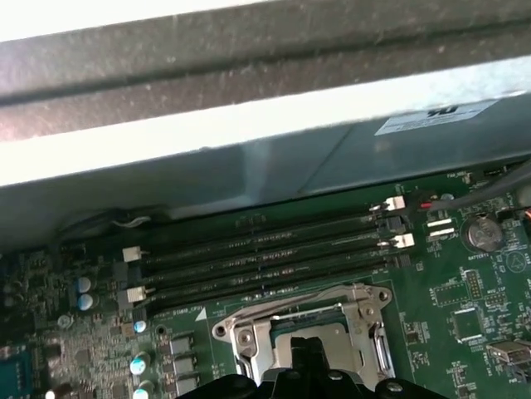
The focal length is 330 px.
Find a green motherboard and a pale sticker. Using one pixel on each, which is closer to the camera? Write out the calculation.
Green motherboard: at (452, 283), depth ≈ 19.2 cm
Pale sticker: at (433, 117), depth ≈ 9.1 cm
Compare the depths: 9.1 < 19.2
Closer to the camera: pale sticker
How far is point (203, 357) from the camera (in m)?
0.180
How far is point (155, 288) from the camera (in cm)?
18.0
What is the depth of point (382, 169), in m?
0.162
